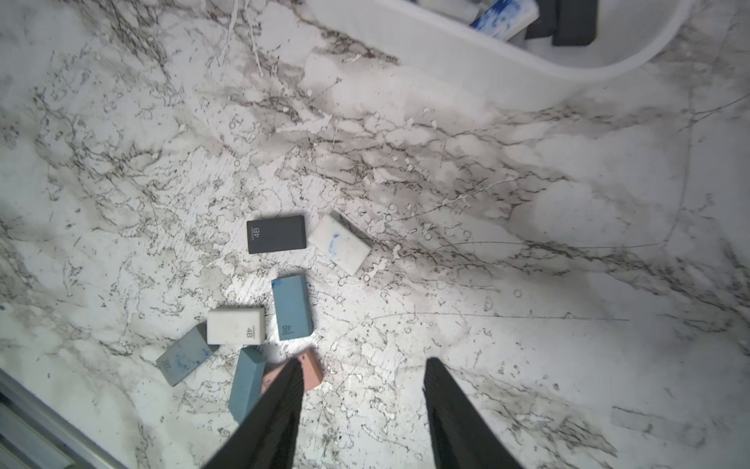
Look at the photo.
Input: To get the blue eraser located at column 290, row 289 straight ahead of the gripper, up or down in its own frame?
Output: Move the gripper down.
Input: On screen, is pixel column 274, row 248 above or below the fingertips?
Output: In the photo, pixel column 274, row 248 is above the fingertips.
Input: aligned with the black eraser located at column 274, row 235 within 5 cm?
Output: No
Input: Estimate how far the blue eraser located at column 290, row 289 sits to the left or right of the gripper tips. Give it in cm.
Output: From here, 6.0 cm to the left.
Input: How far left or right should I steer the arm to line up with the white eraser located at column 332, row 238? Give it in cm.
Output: 2.7 cm to the left, more or less.
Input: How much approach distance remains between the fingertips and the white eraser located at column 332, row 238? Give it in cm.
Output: Roughly 11.5 cm ahead of the tips.
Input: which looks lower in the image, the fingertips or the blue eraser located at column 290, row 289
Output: The fingertips are lower in the image.
